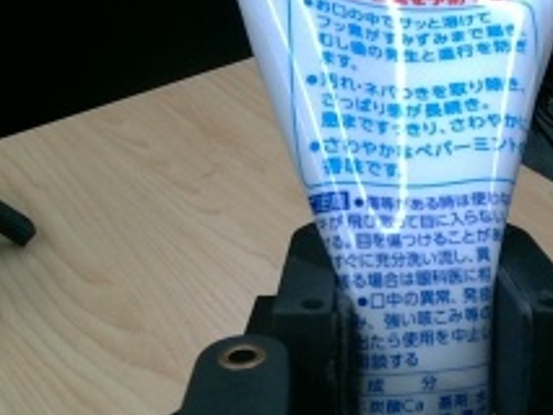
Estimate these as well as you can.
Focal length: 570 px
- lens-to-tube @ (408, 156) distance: 0.081 m
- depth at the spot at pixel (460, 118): 0.081 m
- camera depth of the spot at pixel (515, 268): 0.079 m
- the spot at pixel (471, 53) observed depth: 0.081 m
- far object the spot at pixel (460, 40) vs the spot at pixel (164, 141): the spot at pixel (164, 141)
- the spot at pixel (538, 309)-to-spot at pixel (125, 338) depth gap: 0.298 m
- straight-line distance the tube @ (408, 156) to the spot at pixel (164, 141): 0.468 m
